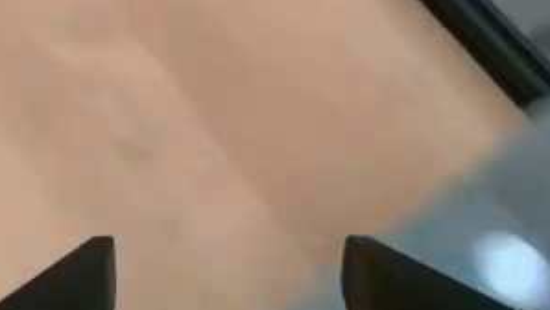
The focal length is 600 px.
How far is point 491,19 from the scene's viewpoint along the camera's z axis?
1.194 ft

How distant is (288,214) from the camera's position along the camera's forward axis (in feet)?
1.02

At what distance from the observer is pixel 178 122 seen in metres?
0.32

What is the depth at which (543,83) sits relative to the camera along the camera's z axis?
0.36 meters

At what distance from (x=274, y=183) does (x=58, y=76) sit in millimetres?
130

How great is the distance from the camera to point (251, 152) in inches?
12.62

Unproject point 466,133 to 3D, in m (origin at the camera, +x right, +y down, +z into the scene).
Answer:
(0.103, -0.012, 0.354)

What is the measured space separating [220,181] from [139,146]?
46mm

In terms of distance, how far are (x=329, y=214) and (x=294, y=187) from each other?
23 mm

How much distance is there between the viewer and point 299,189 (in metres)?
0.32

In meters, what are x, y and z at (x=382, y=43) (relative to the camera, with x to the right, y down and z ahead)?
(0.061, -0.065, 0.364)

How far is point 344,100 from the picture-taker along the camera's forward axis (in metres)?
0.34

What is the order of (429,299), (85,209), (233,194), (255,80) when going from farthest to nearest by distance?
(255,80) > (233,194) > (85,209) > (429,299)

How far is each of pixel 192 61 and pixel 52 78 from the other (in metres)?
0.08

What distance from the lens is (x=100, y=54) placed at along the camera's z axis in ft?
1.06

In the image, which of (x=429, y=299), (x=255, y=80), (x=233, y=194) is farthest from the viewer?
(x=255, y=80)

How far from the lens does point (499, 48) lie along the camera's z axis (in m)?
0.36

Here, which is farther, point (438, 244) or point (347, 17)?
point (347, 17)

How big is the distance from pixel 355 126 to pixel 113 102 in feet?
0.43

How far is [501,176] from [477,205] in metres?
0.02

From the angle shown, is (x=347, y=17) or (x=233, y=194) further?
(x=347, y=17)

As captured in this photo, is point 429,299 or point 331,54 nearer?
point 429,299

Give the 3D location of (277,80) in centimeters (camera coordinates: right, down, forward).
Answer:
(0.0, -4.2, 34.0)
